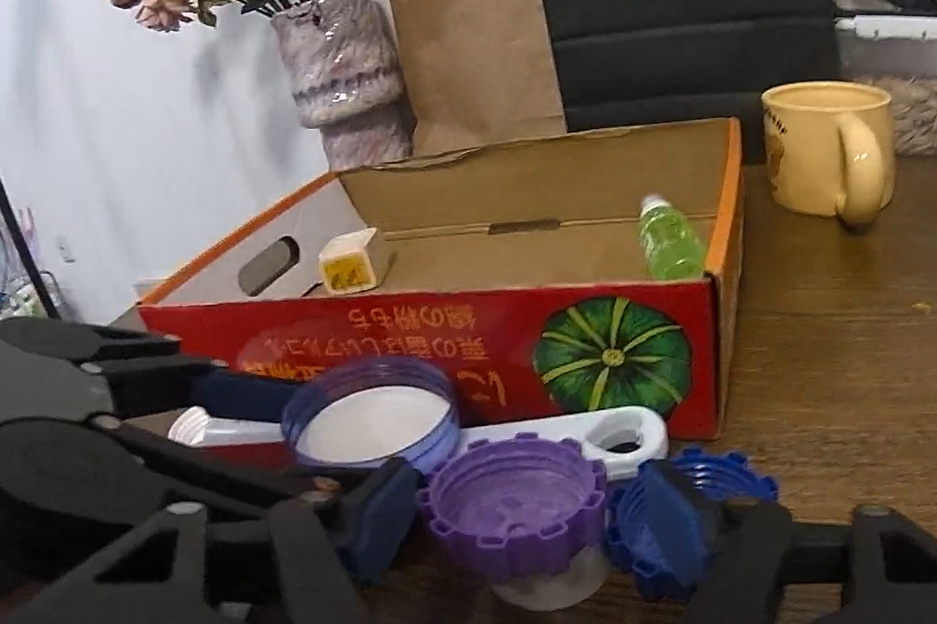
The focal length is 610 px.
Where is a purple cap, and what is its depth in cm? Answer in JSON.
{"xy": [516, 507], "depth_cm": 15.3}
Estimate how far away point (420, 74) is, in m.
0.63
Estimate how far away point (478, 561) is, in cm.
14.6
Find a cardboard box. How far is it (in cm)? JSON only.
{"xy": [516, 225], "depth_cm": 45.0}
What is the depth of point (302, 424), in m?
0.22
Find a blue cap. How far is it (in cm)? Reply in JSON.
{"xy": [723, 478], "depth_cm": 17.6}
